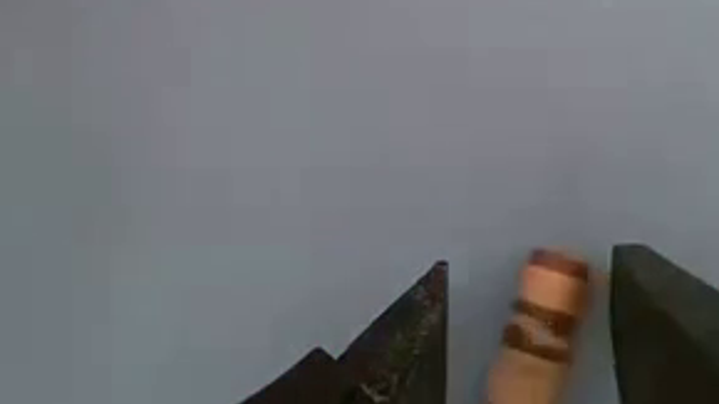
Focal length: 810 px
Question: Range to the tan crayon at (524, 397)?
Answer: 4.1 in

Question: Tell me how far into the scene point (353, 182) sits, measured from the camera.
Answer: 4.7 in

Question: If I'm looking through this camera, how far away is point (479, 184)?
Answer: 4.5 in

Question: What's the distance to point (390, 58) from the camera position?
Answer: 4.7 in

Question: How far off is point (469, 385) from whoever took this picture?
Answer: 4.4 in

